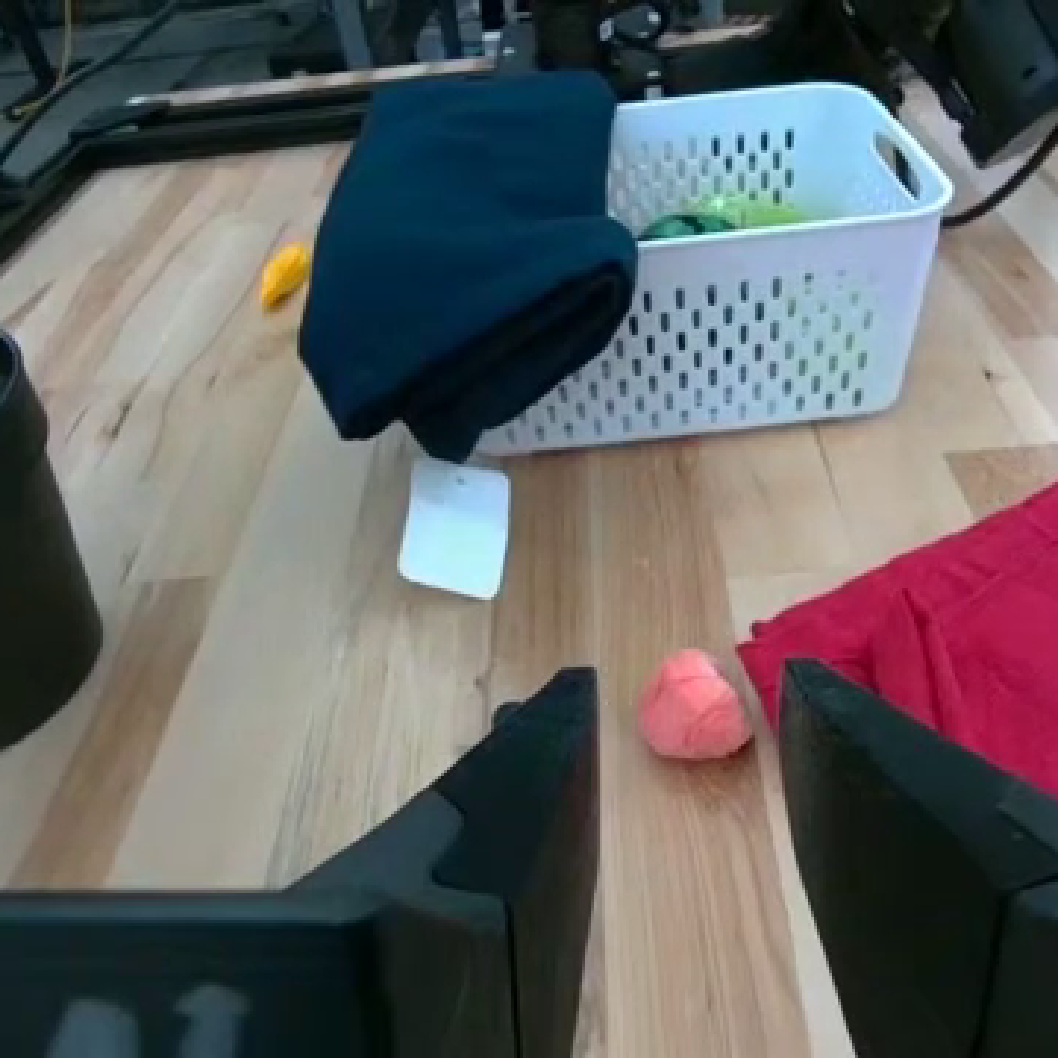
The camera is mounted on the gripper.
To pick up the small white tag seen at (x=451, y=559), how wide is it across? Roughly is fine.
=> 3 centimeters
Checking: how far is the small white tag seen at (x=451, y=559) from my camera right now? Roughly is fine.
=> 32 centimeters
